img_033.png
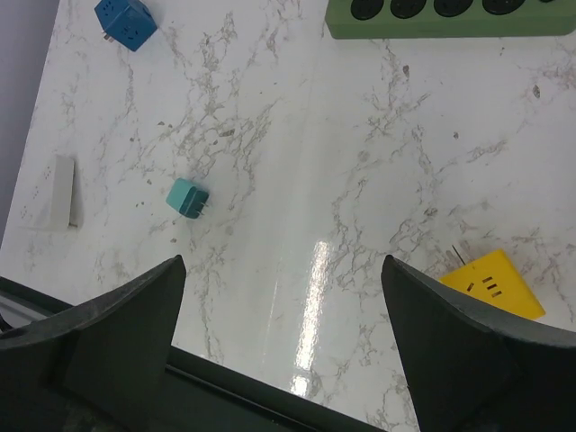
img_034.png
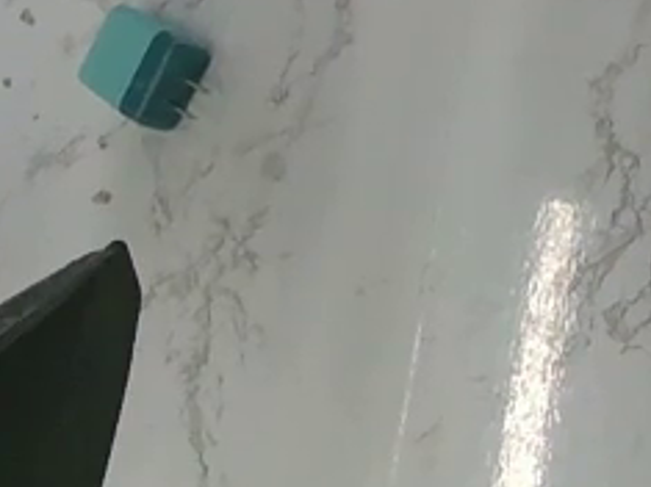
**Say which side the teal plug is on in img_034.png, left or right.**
left

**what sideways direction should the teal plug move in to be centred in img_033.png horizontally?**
right

